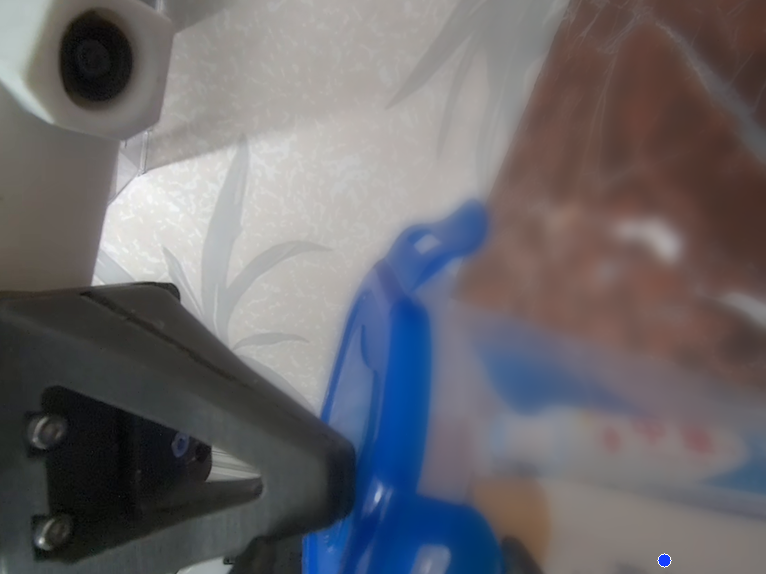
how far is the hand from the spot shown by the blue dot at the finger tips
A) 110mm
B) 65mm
B) 65mm
